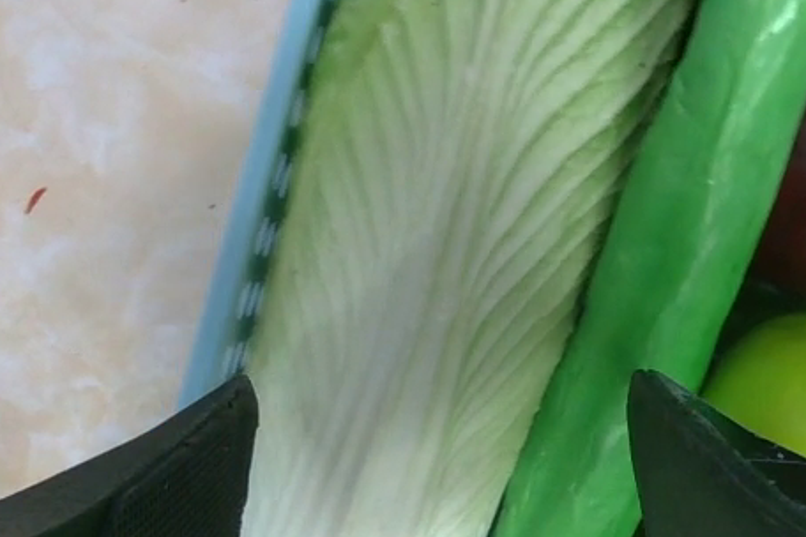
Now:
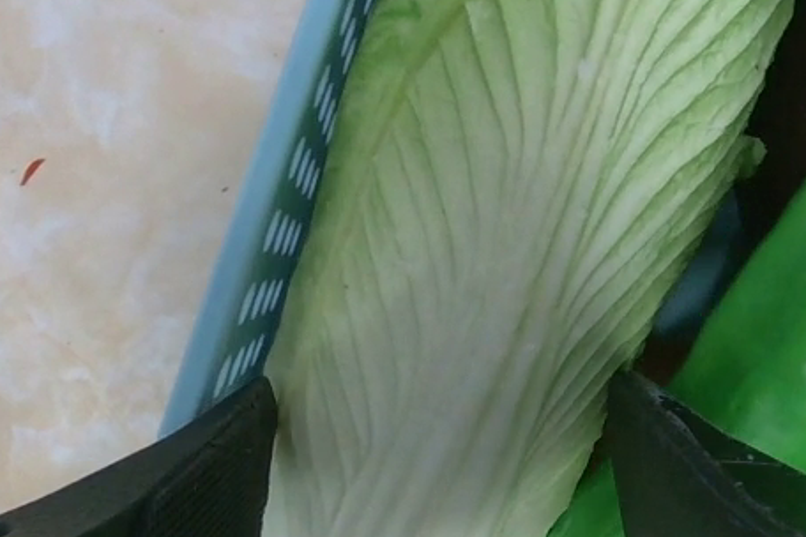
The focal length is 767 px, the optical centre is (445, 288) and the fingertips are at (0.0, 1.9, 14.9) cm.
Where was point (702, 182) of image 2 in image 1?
[597, 168]
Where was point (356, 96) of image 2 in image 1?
[307, 111]
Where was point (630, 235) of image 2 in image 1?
[527, 216]
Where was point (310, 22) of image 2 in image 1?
[285, 48]
